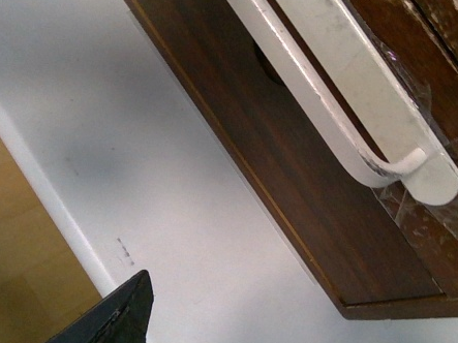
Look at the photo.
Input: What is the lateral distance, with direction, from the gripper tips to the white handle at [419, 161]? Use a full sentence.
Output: Relative to the jaws, the side-to-side position of the white handle is 0.051 m to the right.
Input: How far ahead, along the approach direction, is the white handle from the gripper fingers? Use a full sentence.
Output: The remaining forward travel before the fingers are even with the white handle is 0.083 m.
